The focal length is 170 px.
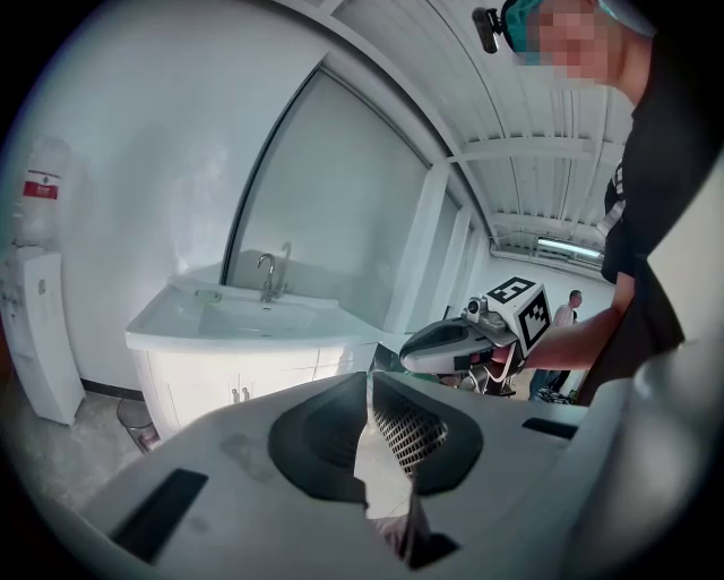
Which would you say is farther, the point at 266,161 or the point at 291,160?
the point at 291,160

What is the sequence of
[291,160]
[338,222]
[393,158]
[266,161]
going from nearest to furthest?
[266,161], [291,160], [338,222], [393,158]

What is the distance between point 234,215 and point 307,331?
2.311ft

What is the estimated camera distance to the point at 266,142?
72.6 cm

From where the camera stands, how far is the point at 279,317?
32.86 inches

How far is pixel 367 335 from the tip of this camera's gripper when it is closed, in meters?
0.718

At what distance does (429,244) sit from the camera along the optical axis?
1.769 m

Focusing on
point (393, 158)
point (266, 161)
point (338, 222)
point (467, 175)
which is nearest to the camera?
point (266, 161)

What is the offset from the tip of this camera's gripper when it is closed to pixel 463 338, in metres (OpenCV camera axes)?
(0.112, 0.005, 0.079)

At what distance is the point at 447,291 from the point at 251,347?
2.470m

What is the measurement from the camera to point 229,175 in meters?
0.595

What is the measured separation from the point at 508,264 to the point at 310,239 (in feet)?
14.041

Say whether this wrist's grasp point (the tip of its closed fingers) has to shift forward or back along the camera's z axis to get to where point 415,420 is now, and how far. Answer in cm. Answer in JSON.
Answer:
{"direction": "back", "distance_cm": 4.3}

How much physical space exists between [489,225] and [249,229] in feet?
11.893

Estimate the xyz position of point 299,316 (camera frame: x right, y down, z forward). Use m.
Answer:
(-0.362, 0.147, 0.903)

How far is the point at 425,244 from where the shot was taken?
5.690 feet

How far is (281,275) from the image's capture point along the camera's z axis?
3.380ft

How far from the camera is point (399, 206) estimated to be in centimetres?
156.5

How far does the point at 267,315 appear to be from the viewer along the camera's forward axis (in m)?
0.792

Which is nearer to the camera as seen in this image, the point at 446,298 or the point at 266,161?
the point at 266,161

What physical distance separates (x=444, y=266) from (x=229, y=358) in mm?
2607

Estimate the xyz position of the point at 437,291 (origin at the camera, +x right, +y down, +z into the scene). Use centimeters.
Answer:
(107.6, 2.4, 242.8)

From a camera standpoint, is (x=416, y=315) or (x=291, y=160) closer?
(x=291, y=160)

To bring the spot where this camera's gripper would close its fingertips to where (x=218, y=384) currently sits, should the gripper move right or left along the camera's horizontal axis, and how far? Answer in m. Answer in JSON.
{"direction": "left", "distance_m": 0.487}

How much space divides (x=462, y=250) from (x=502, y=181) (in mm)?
1175

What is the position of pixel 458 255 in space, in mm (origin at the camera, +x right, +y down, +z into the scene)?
(1385, -512, 2315)

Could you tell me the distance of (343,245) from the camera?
4.182 feet
